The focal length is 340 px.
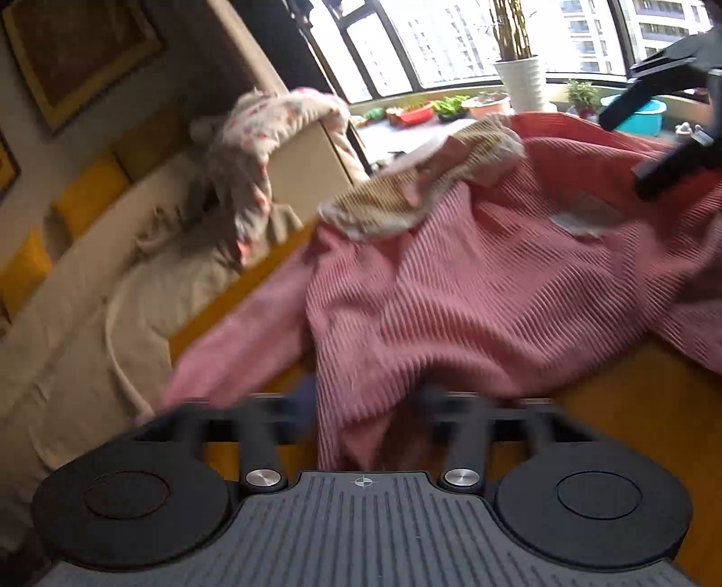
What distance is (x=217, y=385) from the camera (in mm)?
256

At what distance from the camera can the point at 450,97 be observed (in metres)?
2.324

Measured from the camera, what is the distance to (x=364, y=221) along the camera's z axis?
316 millimetres

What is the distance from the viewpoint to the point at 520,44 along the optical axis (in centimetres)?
133.4

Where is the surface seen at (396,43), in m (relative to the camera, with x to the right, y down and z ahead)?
(0.312, -2.273, 2.366)

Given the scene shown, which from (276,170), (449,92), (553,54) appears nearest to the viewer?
(276,170)

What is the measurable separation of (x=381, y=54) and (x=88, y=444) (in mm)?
3549

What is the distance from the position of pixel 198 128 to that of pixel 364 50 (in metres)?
2.536

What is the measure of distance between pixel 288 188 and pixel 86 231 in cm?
98.5

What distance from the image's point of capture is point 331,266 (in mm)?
285

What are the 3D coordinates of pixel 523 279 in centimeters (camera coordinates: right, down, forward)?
(10.0, -1.2, 19.2)

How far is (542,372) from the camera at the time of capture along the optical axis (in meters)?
0.149

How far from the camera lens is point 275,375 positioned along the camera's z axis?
0.255 meters

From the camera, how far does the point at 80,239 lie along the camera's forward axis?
103.6 centimetres

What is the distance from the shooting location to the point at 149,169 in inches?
46.16

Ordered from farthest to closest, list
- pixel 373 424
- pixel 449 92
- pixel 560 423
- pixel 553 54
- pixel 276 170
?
pixel 449 92 > pixel 553 54 > pixel 276 170 > pixel 373 424 > pixel 560 423

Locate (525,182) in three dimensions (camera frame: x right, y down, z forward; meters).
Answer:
(0.144, -0.102, 0.259)

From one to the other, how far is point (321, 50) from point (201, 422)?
4201mm

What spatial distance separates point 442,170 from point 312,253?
0.153 m

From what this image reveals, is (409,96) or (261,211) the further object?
(409,96)

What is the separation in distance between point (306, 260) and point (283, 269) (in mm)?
30

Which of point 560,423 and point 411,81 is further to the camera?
point 411,81
